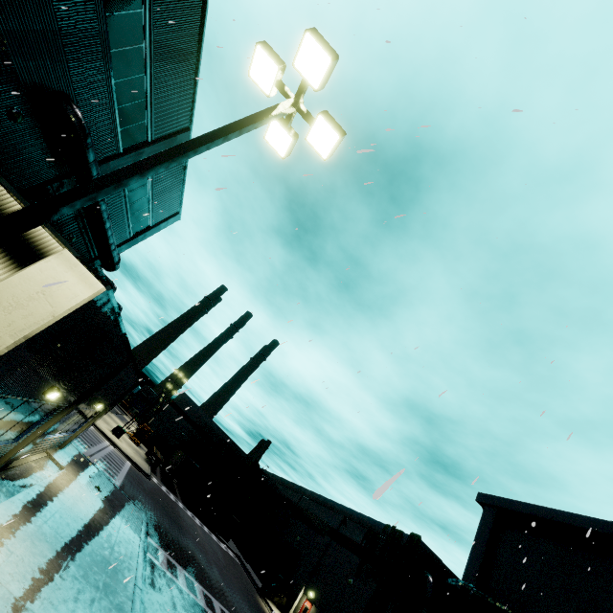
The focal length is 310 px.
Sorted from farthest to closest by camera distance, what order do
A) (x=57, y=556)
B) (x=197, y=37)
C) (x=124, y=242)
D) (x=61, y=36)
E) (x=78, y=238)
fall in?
(x=124, y=242) > (x=78, y=238) > (x=197, y=37) > (x=61, y=36) > (x=57, y=556)

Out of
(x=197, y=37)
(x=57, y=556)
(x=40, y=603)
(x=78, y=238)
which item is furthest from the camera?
(x=78, y=238)

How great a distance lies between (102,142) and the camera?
44.3ft

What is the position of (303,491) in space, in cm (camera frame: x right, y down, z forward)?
(-47, 2613, 4322)

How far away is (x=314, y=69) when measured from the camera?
18.5 feet

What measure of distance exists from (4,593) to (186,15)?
17974 mm

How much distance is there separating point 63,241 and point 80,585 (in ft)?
31.4

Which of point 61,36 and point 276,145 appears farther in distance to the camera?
point 61,36

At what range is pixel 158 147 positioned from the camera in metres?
16.1

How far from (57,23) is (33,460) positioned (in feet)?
52.1

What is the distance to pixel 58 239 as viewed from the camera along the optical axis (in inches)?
207

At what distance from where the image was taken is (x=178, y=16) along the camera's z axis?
11586 millimetres

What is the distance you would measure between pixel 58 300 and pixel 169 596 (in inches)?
596

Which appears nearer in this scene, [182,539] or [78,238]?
[78,238]

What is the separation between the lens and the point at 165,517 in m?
24.6

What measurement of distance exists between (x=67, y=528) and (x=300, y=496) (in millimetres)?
38269

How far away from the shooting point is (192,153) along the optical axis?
494 centimetres

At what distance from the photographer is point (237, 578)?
91.3 ft

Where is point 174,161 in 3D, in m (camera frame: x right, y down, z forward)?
(-2.04, -2.25, 4.75)

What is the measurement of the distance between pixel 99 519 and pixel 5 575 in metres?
7.52

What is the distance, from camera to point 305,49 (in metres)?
5.52

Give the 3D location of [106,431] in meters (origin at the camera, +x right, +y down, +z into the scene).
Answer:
(-22.44, 14.04, 34.44)

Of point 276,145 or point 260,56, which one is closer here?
point 260,56
